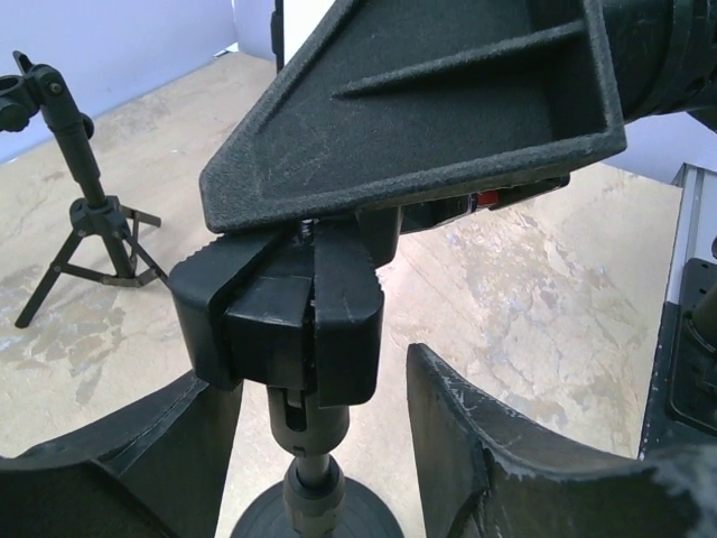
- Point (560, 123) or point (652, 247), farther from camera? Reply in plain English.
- Point (652, 247), I'd say.
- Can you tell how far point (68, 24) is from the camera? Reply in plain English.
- Roughly 0.596 m from the viewpoint.
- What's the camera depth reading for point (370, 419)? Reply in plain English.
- It's about 0.352 m away.
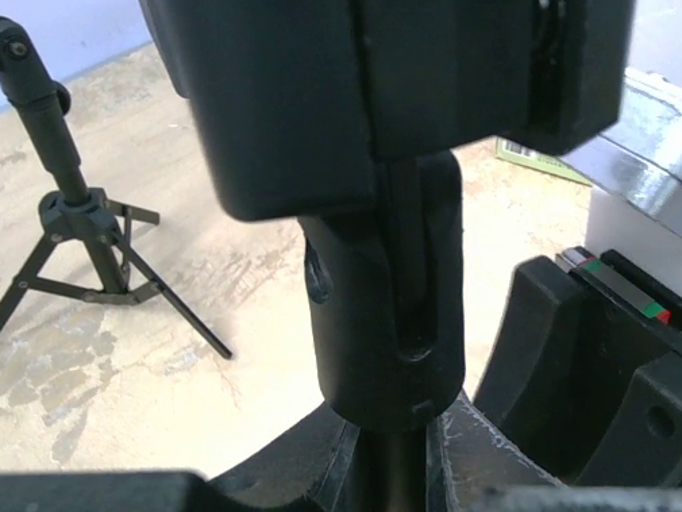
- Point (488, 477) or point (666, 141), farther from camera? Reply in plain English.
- Point (666, 141), I'd say.
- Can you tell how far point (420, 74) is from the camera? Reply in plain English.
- Roughly 0.056 m from the viewpoint.
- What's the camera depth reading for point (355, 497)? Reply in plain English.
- It's about 0.086 m away.
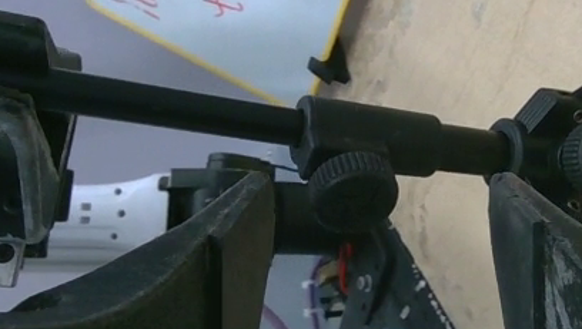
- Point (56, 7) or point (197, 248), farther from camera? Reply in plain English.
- Point (56, 7), I'd say.
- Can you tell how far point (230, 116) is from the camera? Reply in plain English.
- Roughly 0.161 m from the viewpoint.
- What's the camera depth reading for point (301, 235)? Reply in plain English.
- It's about 0.512 m away.
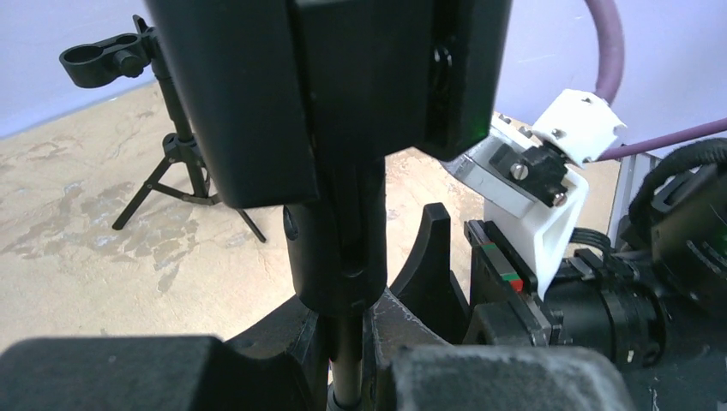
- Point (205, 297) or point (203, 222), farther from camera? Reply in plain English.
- Point (203, 222), I'd say.
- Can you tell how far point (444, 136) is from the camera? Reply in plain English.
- Roughly 0.065 m from the viewpoint.
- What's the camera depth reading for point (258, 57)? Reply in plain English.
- It's about 0.049 m away.
